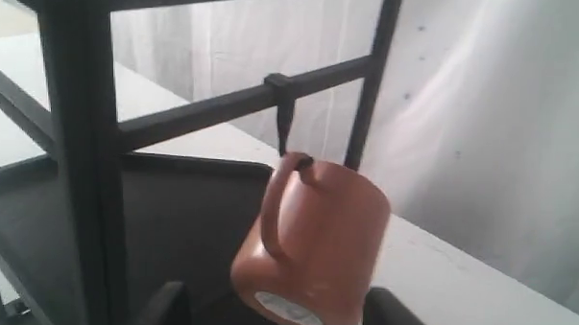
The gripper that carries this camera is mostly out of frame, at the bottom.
| the mug at (301,271) from gripper fingertips | 16cm |
